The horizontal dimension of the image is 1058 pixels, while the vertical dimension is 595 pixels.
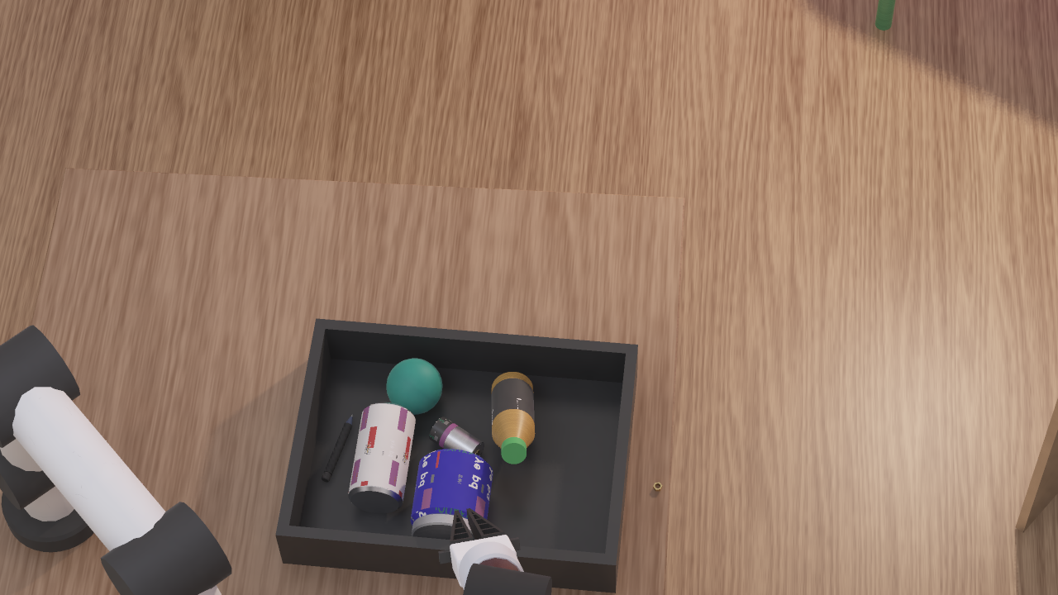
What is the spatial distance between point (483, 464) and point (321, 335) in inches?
10.70

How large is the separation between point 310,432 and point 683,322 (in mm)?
985

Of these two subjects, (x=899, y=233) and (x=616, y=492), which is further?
(x=899, y=233)

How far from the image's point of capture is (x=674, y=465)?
356.7 cm

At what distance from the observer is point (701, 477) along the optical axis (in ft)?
11.665

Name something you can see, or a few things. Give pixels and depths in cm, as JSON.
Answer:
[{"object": "can", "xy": [382, 458], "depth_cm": 282.3}, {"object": "battery", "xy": [455, 437], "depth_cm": 287.3}]

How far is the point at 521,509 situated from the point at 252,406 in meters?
0.369

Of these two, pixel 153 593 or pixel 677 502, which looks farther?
pixel 677 502

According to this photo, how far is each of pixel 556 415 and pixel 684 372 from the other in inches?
29.91

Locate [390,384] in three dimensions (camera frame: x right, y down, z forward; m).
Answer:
(-0.170, 0.107, 2.891)

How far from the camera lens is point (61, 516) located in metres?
2.826

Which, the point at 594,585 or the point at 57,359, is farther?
the point at 594,585

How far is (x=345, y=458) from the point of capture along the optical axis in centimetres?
289.9

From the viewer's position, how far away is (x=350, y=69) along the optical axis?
3.988m

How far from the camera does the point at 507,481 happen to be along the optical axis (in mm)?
2876

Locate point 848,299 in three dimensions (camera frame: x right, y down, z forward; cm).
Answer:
(50.3, 0.3, 371.8)

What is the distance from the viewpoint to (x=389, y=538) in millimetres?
2758

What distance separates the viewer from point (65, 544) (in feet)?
9.278
